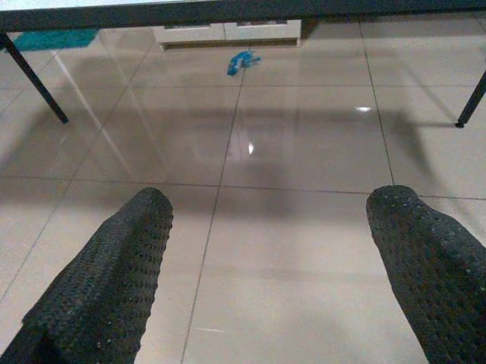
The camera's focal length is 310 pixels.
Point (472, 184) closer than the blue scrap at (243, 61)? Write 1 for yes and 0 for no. 1
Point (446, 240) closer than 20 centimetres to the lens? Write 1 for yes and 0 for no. 1
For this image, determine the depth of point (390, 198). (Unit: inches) ~3.5 inches
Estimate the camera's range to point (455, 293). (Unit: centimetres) ~6.1 centimetres
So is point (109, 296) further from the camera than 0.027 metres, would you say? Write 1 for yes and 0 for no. 1
